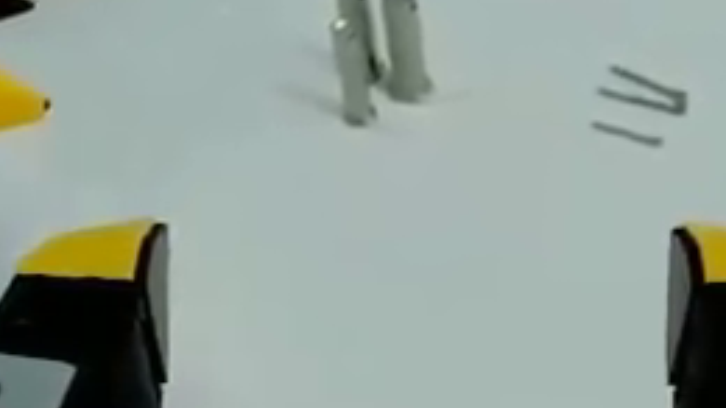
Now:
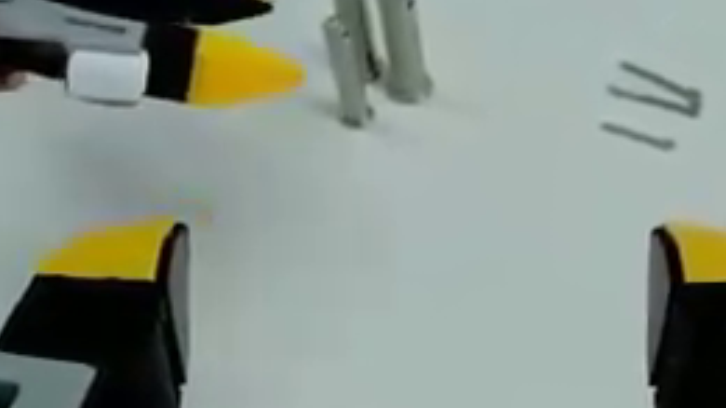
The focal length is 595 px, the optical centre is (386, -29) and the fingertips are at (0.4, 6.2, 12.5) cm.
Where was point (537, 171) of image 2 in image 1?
[533, 167]
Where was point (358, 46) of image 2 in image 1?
[361, 48]
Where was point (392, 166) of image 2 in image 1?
[392, 164]
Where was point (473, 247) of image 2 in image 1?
[474, 237]
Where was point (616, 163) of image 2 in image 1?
[606, 161]
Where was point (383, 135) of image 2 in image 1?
[385, 134]
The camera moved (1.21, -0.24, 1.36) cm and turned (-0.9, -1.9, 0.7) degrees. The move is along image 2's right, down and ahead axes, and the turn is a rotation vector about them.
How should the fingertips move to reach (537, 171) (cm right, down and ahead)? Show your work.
Match in image 1: (533, 167)
Lens distortion: large, but it mostly cancels out here
Corrected for the turn = (533, 167) rotated by (0.9, 1.9, -0.7) degrees = (556, 156)
Parallax in x = 556 - 537 = 19 px
Pixels from centre = 556 - 386 = 170 px
Depth = (focal length · move right - pixels from centre · move ahead) / parallax = (595 · 1.21 - 170 · 1.36) / 19 = (719.95 - 231.2) / 19 = 488.75 / 19 = 25.7 cm
Right of the camera ≈ 6.9 cm
Down from the camera ≈ 9.2 cm
Offset = (right, down, depth) - fingertips = (6.9, 9.2, 25.7) - (0.4, 6.2, 12.5) = (6.5, 3.0, 13.2) cm
Would the fingertips close on that exact spot? no
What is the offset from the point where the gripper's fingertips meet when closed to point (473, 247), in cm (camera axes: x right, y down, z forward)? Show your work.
Match in image 1: (474, 237)
Lens distortion: large, but it mostly cancels out here
Corrected for the turn = (474, 237) rotated by (0.9, 1.9, -0.7) degrees = (497, 226)
Parallax in x = 497 - 473 = 24 px
Pixels from centre = 497 - 386 = 111 px
Depth = (focal length · move right - pixels from centre · move ahead) / parallax = (595 · 1.21 - 111 · 1.36) / 24 = (719.95 - 150.96) / 24 = 568.99 / 24 = 23.7 cm
Right of the camera ≈ 3.7 cm
Down from the camera ≈ 12.0 cm
Offset = (right, down, depth) - fingertips = (3.7, 12.0, 23.7) - (0.4, 6.2, 12.5) = (3.3, 5.8, 11.2) cm
Would the fingertips close on that exact spot? no
